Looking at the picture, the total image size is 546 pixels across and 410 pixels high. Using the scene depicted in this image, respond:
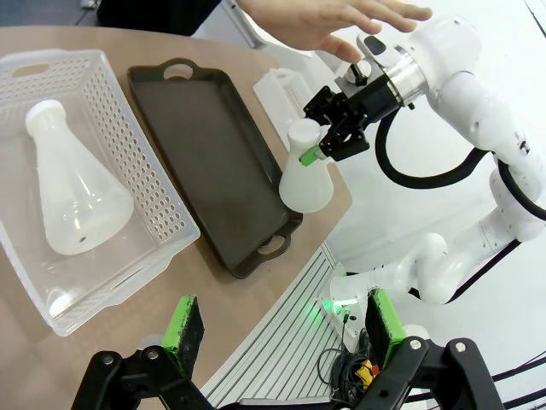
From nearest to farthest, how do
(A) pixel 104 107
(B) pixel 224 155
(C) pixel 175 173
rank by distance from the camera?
(A) pixel 104 107, (C) pixel 175 173, (B) pixel 224 155

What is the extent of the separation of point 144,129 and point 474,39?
1.750ft

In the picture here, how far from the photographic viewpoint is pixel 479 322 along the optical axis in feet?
4.858

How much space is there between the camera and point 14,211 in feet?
0.832

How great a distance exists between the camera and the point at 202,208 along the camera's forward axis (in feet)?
1.600

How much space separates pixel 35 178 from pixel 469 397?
0.410 m

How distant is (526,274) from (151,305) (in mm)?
1823

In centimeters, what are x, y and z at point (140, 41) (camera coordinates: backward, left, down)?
(-50.7, 26.0, -32.7)

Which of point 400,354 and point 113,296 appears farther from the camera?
point 113,296

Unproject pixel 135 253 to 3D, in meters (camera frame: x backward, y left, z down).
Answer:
(-0.364, 0.175, 0.057)

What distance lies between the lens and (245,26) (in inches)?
41.98

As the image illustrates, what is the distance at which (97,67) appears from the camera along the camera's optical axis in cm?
33.0

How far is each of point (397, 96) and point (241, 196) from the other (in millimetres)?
329

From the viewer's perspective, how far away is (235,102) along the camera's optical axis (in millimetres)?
655

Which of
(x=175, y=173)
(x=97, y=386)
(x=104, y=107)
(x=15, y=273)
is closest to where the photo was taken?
(x=97, y=386)

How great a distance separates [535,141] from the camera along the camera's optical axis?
1.144 metres

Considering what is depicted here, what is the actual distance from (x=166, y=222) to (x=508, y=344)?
6.913 ft

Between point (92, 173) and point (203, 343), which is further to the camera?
point (203, 343)

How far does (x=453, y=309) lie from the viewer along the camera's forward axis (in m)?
1.548

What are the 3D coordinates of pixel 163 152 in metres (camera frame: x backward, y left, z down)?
(-0.446, 0.167, -0.085)

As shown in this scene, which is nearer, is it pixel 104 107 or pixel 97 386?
pixel 97 386

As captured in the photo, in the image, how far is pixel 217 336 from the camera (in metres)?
0.417

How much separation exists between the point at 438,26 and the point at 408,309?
1693mm
